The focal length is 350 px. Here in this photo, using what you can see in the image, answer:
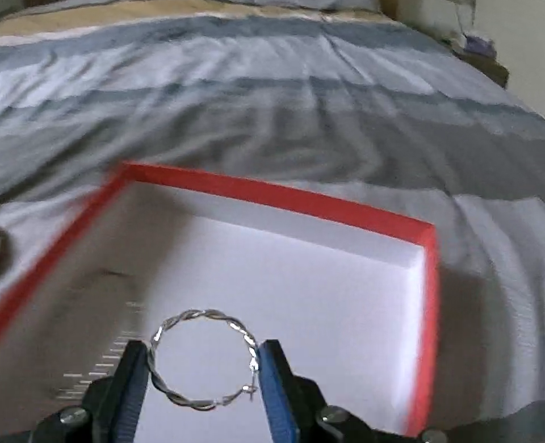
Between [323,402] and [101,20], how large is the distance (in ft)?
4.373

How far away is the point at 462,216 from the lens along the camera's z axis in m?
0.252

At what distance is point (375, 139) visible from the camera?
1.090 ft

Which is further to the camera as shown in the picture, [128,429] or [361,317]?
[361,317]

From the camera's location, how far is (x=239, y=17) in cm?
93.8

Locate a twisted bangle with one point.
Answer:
(204, 359)

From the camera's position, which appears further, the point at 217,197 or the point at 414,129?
the point at 414,129

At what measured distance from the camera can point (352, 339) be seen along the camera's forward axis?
0.176 meters

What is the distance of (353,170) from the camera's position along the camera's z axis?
11.14 inches

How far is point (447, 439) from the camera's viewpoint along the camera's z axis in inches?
2.65

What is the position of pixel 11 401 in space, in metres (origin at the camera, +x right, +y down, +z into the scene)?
(-0.138, 0.097, 0.130)

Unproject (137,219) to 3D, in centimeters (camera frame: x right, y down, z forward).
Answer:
(-9.6, -0.2, 23.6)

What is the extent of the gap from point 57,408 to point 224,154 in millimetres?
235

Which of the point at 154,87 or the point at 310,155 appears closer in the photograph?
the point at 310,155

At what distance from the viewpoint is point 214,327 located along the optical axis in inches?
7.06

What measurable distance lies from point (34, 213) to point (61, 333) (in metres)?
0.129

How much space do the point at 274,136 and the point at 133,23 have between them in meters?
0.906

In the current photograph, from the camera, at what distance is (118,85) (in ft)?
1.517
